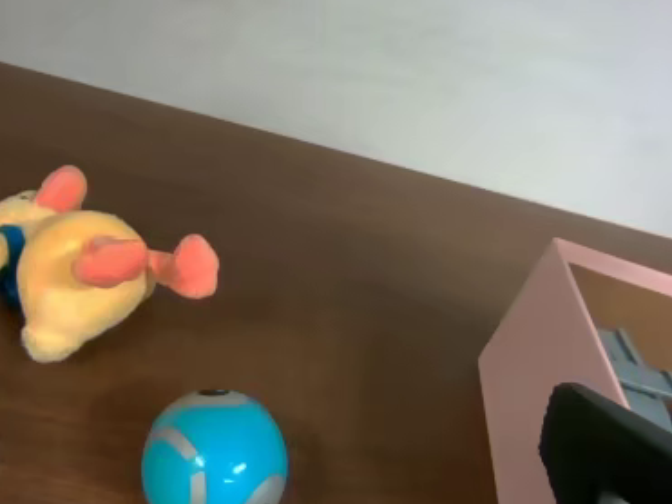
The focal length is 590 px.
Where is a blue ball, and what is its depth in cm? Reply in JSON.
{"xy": [214, 450], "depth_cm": 21.6}
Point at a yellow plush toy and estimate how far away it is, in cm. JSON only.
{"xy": [69, 261], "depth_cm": 27.7}
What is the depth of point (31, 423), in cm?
26.6
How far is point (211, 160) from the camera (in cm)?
52.9
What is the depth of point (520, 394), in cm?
31.1
